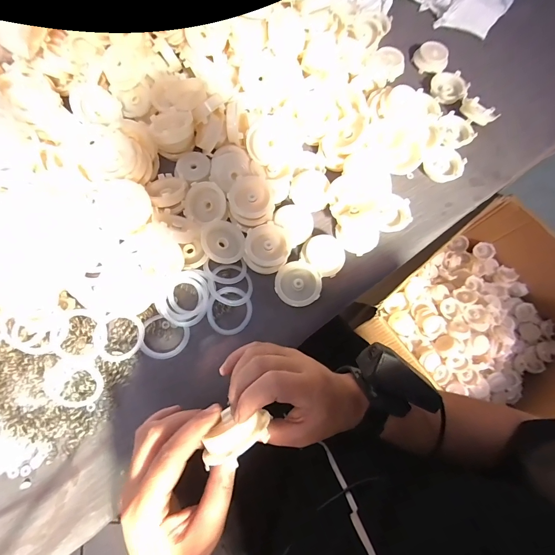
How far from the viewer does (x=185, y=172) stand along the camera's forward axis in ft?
1.350

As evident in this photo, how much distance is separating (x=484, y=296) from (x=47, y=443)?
94.6 cm

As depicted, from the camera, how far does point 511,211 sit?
2.684ft

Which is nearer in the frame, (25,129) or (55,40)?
(25,129)

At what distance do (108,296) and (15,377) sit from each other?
0.121 metres

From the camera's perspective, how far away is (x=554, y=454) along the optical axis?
0.822 ft

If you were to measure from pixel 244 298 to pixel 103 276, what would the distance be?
16.2cm

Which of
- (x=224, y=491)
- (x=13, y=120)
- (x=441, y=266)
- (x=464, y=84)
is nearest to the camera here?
(x=224, y=491)

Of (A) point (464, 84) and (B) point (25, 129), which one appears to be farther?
(A) point (464, 84)

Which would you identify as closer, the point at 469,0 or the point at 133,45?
the point at 133,45

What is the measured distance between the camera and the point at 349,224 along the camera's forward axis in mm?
391

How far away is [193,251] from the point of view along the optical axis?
0.391 meters

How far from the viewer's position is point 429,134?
0.427 meters

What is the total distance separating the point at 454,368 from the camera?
76.5 cm

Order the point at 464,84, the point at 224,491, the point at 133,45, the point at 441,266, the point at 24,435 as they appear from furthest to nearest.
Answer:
the point at 441,266, the point at 464,84, the point at 133,45, the point at 24,435, the point at 224,491

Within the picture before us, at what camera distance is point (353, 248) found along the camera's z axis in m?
0.400

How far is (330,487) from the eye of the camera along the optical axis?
0.356 meters

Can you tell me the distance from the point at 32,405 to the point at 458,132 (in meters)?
0.634

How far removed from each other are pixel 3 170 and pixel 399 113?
48.9 cm

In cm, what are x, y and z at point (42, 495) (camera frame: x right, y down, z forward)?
(-23.5, 21.9, 31.6)

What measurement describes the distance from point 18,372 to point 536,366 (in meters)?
1.111

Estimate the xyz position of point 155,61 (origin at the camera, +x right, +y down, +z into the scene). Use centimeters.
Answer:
(-16.4, -29.1, 42.5)

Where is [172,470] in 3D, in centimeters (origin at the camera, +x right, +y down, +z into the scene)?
(-6.6, 12.1, 19.8)
